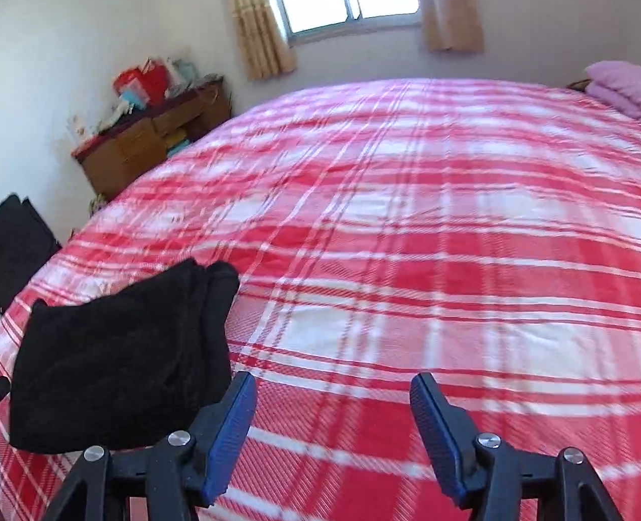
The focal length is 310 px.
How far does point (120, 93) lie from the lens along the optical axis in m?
1.75

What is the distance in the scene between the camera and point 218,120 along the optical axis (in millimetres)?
2173

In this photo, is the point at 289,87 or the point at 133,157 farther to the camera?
the point at 289,87

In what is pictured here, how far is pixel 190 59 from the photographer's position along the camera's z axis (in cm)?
207.7

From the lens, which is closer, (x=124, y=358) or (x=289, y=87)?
(x=124, y=358)

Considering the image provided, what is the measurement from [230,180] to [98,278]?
26.3 centimetres

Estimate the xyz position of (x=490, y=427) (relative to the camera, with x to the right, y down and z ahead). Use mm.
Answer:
(89, 85, 126)

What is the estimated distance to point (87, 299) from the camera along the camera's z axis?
1.041 ft

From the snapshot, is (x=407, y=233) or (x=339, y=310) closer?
(x=339, y=310)

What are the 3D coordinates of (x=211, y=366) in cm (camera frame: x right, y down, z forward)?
(-6.8, 6.4, 17.5)

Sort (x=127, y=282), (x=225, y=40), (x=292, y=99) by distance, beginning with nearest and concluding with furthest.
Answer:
(x=127, y=282), (x=292, y=99), (x=225, y=40)

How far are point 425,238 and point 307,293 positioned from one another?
4.45 inches

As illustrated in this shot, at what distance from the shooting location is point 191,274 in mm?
228

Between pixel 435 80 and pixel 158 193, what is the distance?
3.470 ft

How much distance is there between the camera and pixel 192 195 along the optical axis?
488 millimetres

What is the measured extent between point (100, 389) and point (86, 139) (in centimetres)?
212.0

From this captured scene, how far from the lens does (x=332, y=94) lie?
1004 mm

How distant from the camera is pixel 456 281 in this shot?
8.44 inches

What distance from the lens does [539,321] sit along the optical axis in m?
0.17

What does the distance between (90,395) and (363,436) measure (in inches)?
7.87

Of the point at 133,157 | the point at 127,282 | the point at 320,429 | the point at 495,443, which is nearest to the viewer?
the point at 495,443

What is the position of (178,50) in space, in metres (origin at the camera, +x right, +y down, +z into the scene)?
(-1.217, -1.840, 1.995)

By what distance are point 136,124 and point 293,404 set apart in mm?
1979
